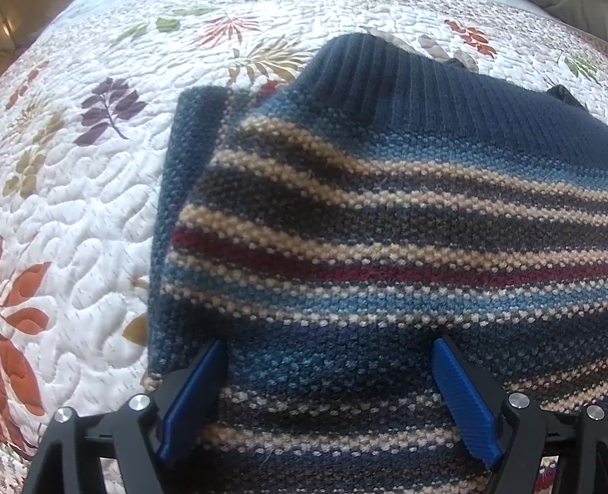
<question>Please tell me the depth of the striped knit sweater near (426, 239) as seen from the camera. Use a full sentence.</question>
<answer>The distance from the camera to the striped knit sweater near (426, 239) comes out to 0.108 m.</answer>
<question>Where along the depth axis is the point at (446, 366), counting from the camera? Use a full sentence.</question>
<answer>The point at (446, 366) lies at roughly 0.084 m from the camera.</answer>
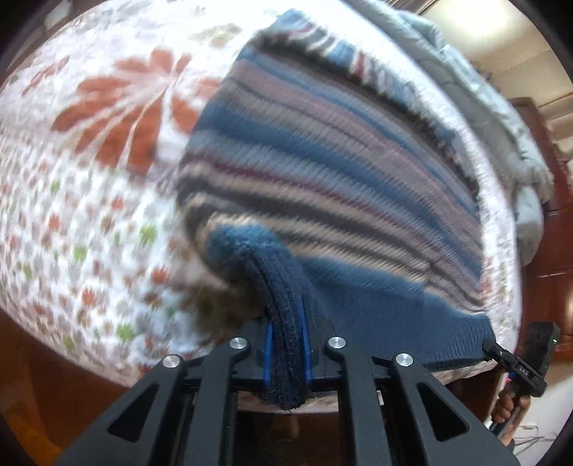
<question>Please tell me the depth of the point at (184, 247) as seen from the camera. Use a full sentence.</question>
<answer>The distance from the camera to the point at (184, 247) comes out to 0.156 m.</answer>
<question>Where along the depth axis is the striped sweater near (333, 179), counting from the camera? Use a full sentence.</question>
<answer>The striped sweater near (333, 179) lies at roughly 0.221 m from the camera.</answer>
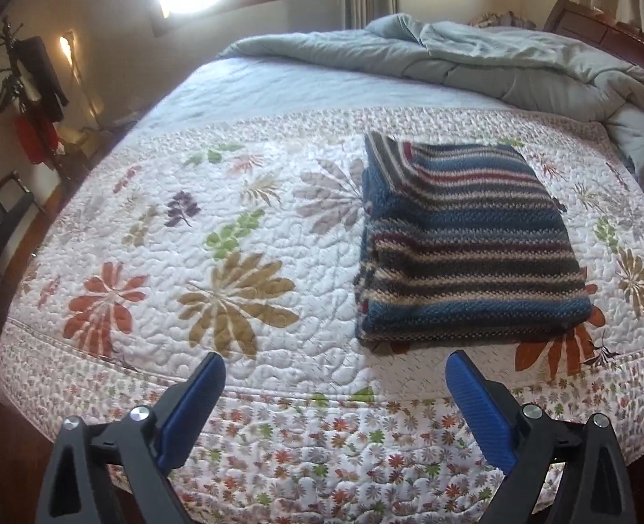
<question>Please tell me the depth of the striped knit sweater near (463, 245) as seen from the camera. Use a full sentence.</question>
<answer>The distance from the camera to the striped knit sweater near (463, 245) comes out to 0.231 m.</answer>
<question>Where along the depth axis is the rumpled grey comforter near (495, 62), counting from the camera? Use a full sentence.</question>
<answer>The rumpled grey comforter near (495, 62) lies at roughly 0.513 m from the camera.</answer>
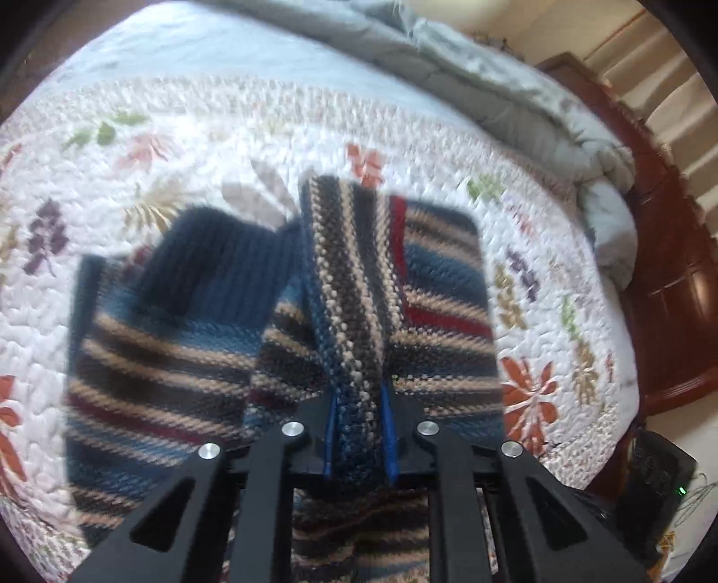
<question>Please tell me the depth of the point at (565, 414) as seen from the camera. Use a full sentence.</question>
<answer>The distance from the camera to the point at (565, 414) comes out to 0.283 m.</answer>
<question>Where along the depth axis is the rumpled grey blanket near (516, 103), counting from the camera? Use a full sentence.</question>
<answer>The rumpled grey blanket near (516, 103) lies at roughly 0.455 m from the camera.</answer>
